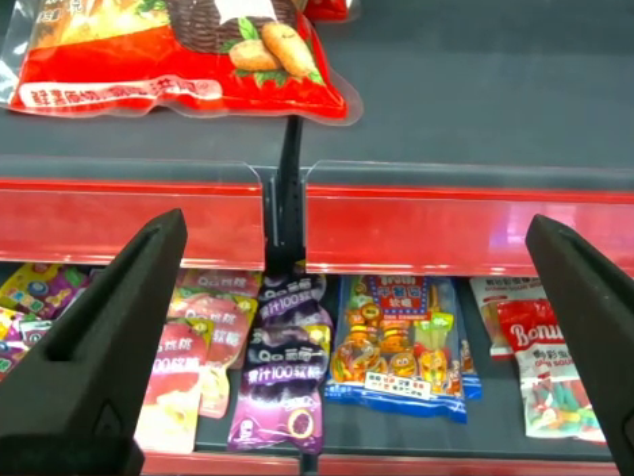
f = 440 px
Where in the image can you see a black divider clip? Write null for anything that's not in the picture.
(284, 200)
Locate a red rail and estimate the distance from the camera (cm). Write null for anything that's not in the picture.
(503, 211), 21.6 cm
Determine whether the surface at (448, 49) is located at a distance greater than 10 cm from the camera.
Yes.
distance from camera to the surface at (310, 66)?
23.4 cm.
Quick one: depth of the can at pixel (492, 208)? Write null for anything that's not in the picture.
null
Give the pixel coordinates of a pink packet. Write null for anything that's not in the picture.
(187, 382)
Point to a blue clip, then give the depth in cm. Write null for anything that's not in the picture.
null
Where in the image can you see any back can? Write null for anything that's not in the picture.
null
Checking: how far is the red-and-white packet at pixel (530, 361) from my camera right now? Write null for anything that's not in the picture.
55.1 cm.
